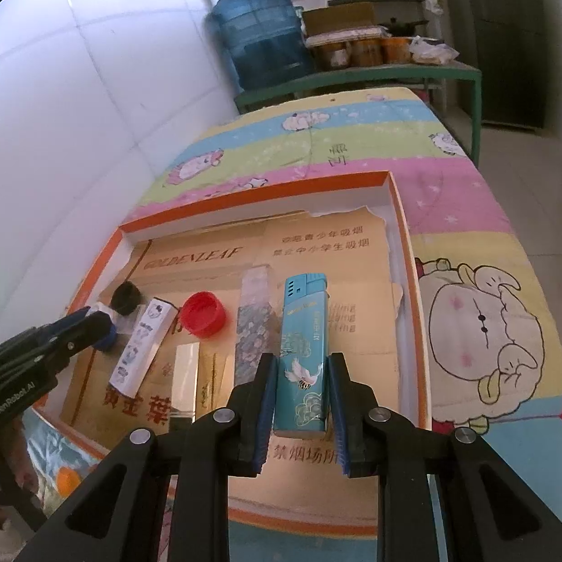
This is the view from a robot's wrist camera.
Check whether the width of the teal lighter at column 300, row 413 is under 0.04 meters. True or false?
True.
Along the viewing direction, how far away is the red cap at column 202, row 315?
~18.3 centimeters.
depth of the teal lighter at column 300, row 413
~10.6 centimeters.
